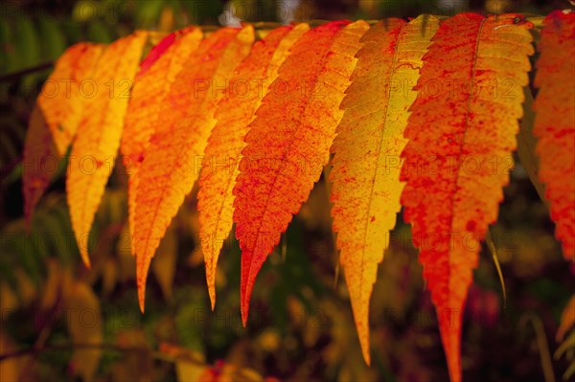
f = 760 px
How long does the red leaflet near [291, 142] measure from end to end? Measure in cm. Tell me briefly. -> Looks like 9.0 centimetres.
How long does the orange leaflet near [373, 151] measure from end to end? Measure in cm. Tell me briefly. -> Looks like 9.5 centimetres.
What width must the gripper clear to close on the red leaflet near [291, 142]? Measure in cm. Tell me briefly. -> roughly 2.3 centimetres
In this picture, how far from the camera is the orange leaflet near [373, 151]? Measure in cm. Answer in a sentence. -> I'd estimate 21.1 centimetres.
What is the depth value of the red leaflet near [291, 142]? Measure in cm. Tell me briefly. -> 21.9 centimetres or so.
